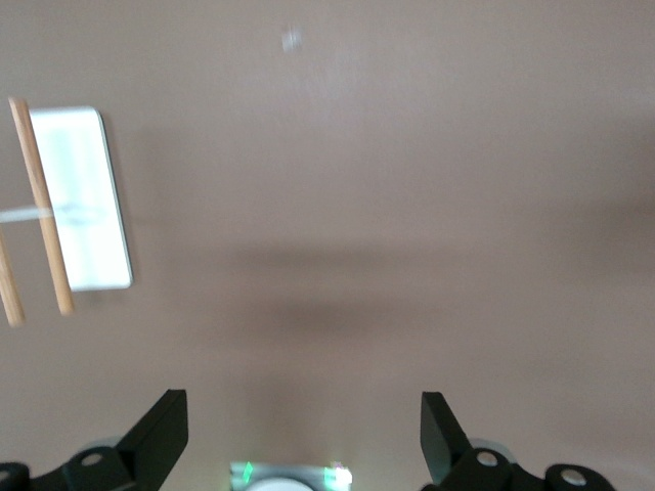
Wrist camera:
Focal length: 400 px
* **farther from viewpoint pixel (335,29) vs pixel (477,314):** Pixel (477,314).
* **farther from viewpoint pixel (507,369) vs pixel (42,32):** Pixel (507,369).
* **farther from viewpoint pixel (362,69) vs pixel (285,387):** Pixel (285,387).
* **pixel (185,218) observed depth:** 54.9 cm.
* **real distance pixel (185,218) to pixel (335,29):** 31.5 cm.
* **est. distance pixel (285,387) to pixel (507,369):** 33.9 cm.
